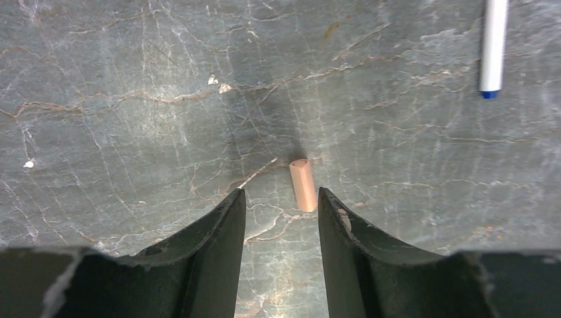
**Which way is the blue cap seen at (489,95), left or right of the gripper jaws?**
right

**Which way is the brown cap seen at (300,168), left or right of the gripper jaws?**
right

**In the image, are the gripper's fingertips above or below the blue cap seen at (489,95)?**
below

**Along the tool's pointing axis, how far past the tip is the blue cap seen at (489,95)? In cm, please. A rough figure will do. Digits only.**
5

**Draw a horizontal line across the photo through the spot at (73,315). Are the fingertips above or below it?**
above

